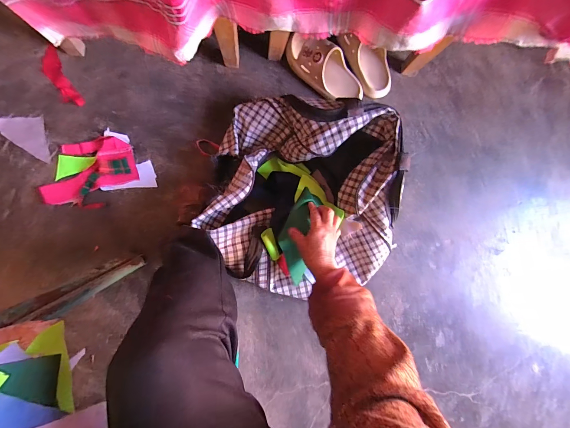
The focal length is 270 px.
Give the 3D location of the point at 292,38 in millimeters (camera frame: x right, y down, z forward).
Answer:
(18, -423, 648)

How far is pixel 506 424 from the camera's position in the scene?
0.732 meters

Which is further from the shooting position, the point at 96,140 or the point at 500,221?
the point at 500,221

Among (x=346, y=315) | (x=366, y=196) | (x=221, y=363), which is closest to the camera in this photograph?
(x=221, y=363)

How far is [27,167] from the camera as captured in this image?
59.7 centimetres

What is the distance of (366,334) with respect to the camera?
0.384m

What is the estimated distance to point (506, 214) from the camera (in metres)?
0.742

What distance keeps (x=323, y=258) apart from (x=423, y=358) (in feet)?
1.602

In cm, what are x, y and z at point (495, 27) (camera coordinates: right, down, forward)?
(26.0, -23.0, 33.2)

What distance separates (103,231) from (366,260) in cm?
61.8

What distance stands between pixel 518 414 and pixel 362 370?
74.6cm

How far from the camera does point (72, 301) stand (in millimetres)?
401

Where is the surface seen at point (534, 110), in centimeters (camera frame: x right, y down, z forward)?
(69.8, -28.9, 75.0)

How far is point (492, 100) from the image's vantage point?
714mm

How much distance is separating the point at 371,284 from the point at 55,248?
2.460ft

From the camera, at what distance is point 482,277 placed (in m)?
0.716

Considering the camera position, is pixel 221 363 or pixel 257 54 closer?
pixel 221 363

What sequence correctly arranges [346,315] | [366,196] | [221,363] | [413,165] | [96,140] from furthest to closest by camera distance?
1. [413,165]
2. [96,140]
3. [366,196]
4. [346,315]
5. [221,363]

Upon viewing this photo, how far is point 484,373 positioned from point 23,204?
121.9 cm

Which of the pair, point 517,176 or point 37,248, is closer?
point 37,248

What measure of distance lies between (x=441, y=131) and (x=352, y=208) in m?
0.368

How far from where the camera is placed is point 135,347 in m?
0.255

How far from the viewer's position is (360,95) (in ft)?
2.206
